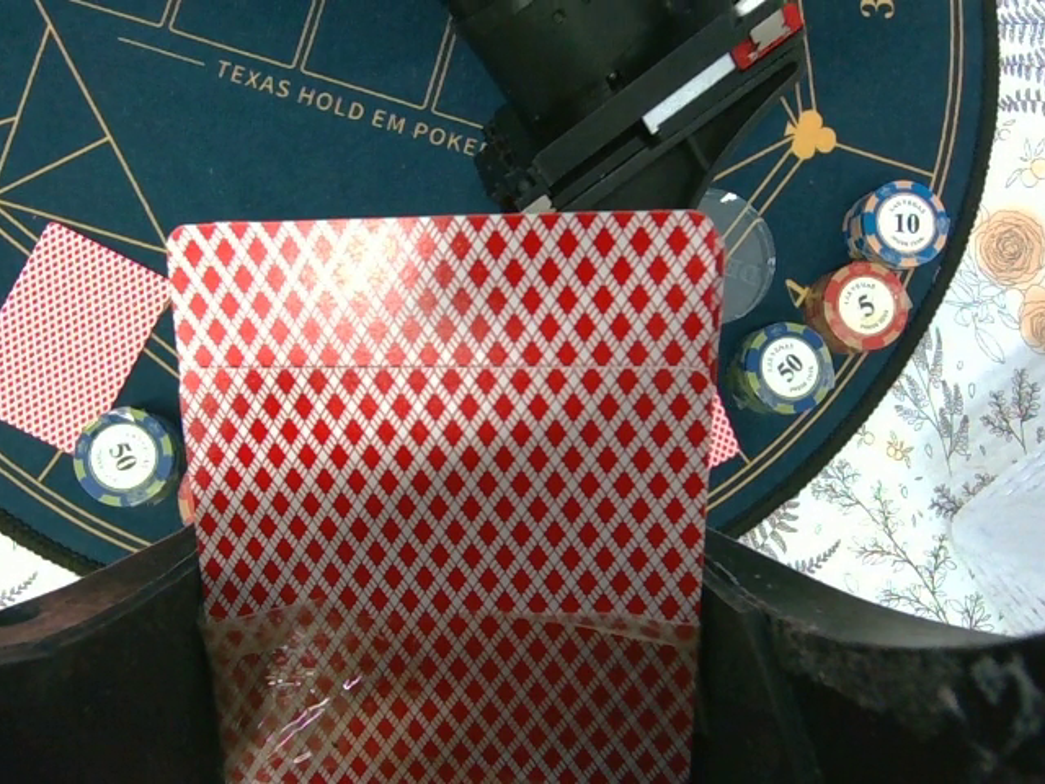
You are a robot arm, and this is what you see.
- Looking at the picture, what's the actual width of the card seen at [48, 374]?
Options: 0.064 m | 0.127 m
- 0.064 m
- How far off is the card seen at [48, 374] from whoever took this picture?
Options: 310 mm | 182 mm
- 310 mm
